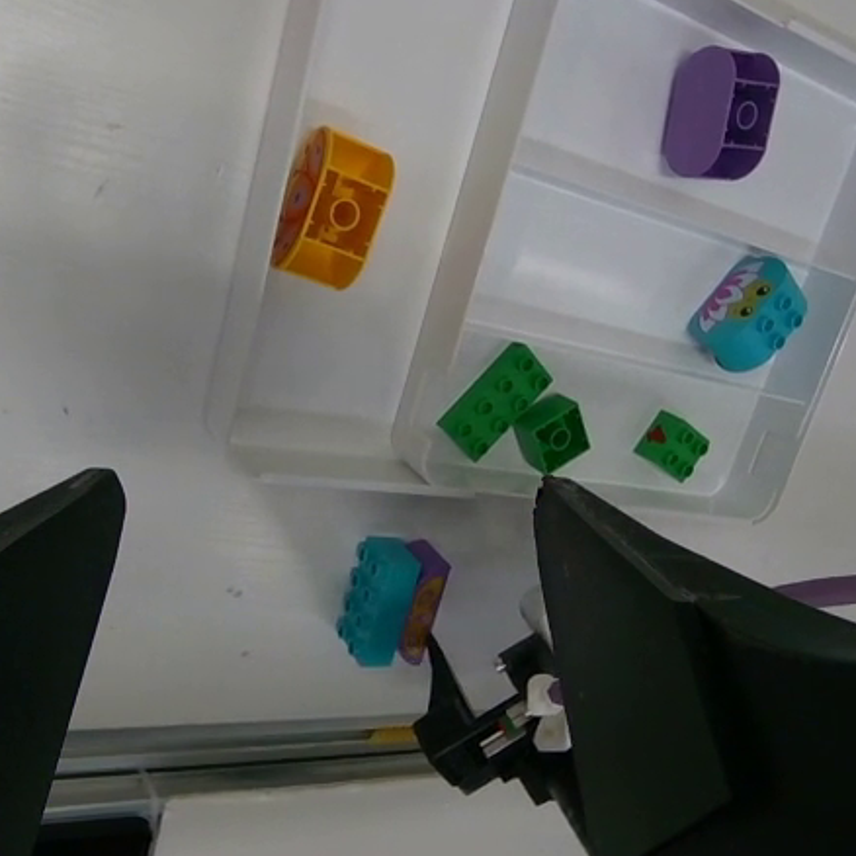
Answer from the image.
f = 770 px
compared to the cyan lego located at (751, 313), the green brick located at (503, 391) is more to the left in this shot.
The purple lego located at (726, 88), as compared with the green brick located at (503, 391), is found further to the right in the image.
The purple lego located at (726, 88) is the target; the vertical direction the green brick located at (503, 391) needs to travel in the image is up.
